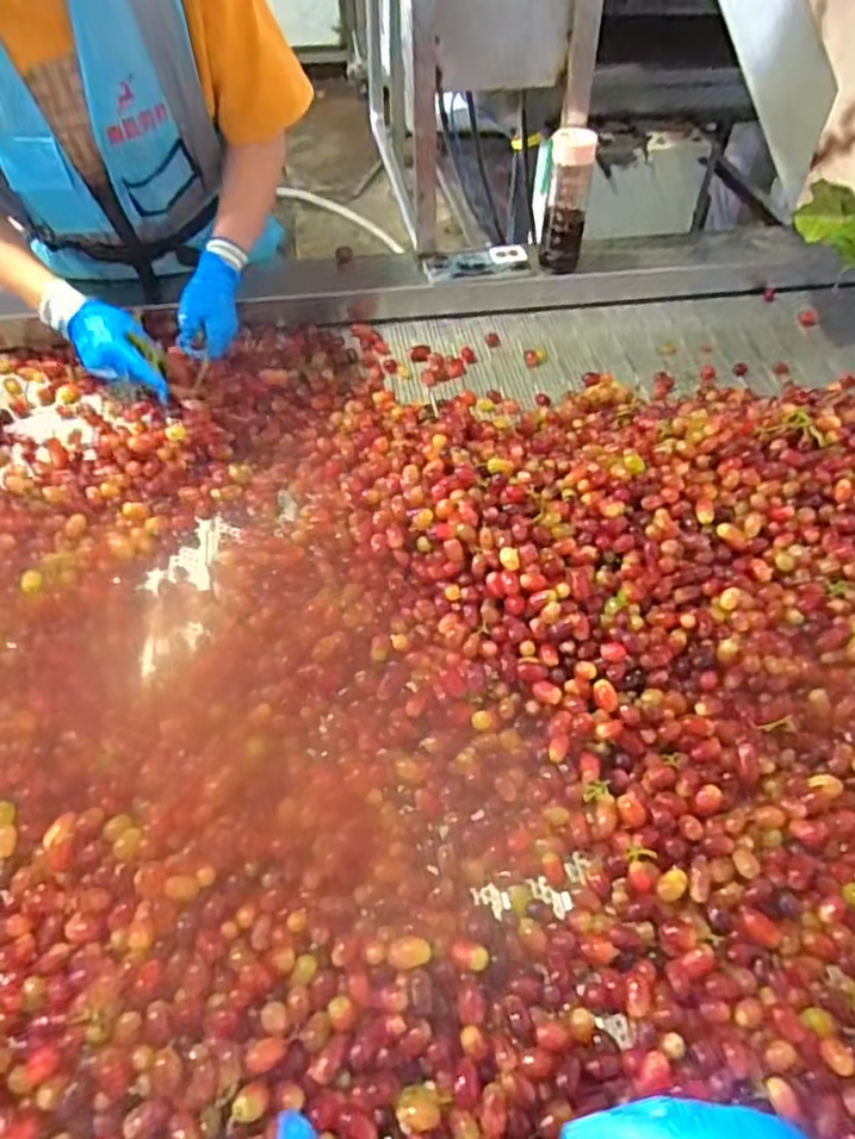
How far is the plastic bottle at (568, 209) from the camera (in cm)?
113.4
